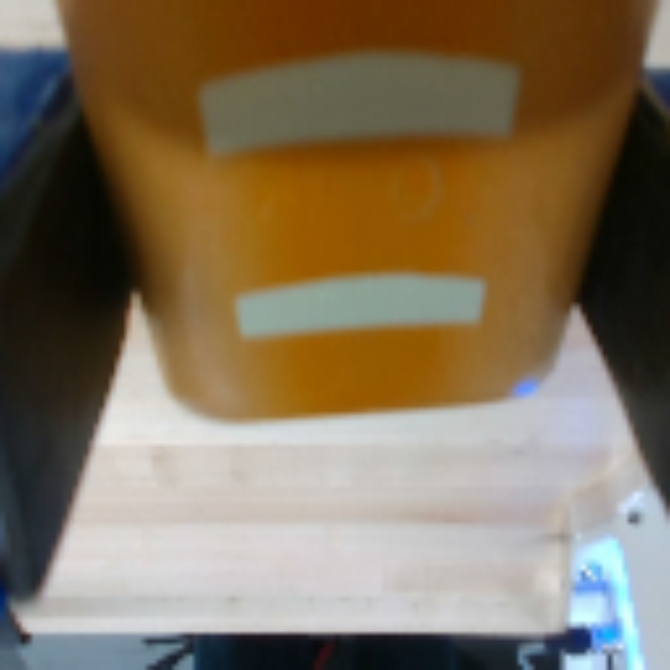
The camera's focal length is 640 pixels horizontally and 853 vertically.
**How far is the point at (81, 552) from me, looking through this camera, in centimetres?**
50.4 cm

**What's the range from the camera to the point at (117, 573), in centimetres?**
52.1 cm

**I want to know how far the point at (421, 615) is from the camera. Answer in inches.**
21.5 in

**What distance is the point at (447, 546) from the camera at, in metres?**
0.492 m

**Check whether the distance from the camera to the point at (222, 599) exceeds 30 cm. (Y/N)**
Y

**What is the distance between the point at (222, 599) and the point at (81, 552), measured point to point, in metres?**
0.116 m

